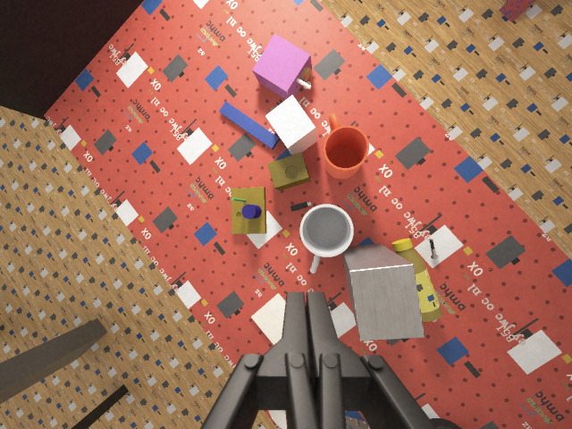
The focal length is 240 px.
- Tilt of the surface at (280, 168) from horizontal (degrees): 1°
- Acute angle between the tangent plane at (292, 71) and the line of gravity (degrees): 89°
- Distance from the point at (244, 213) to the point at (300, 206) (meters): 0.107 metres
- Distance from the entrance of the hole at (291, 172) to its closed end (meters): 0.004 metres
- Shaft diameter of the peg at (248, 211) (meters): 0.026 metres
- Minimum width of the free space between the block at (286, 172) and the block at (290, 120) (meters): 0.006 metres
